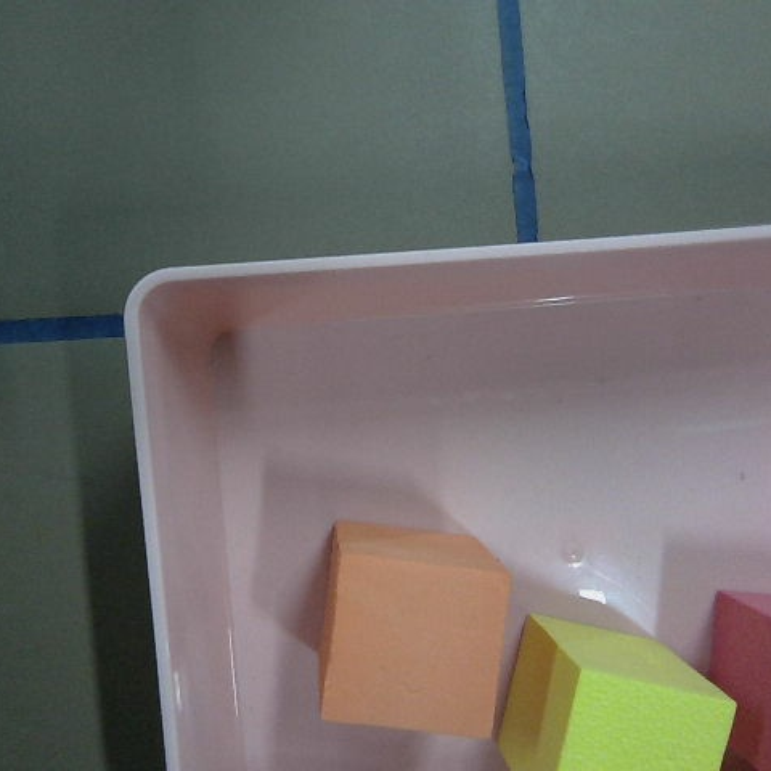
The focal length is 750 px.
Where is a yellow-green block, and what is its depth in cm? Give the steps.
Pixel: (601, 699)
Edge pixels: (512, 689), (728, 736)
Apparent size = √((728 - 512)² + (736 - 689)²) = 221 px
True size ≈ 8.5 cm
Distance from the camera = focal length · true size / apparent size = 750 · 8.5 / 221 = 28.8 cm
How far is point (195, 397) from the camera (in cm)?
29.4
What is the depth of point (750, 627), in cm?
31.3
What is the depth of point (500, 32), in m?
0.336
